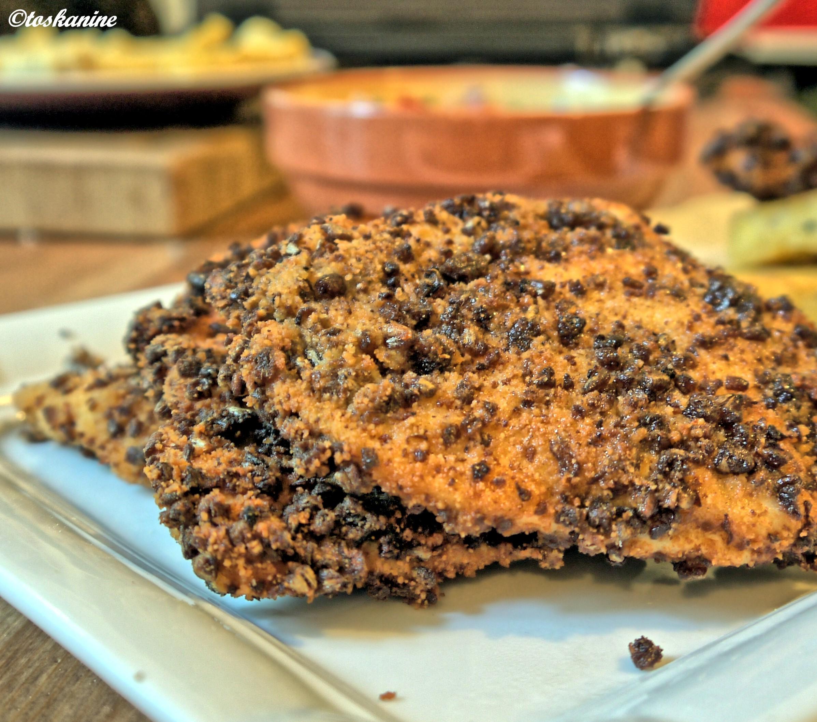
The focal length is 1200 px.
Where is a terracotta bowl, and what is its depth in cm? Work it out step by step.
Location: (466, 137)
Edge pixels: (267, 134), (682, 141)
Span in pixels = sqrt((682 - 267)**2 + (141 - 134)**2) = 415 px
True span ~ 15.2 cm
Distance from the camera = focal length * true span / span in pixels = 1200 * 15.2 / 415 = 44.0 cm
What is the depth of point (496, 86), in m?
0.53
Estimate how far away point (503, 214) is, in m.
0.29
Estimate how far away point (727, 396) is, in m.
0.27
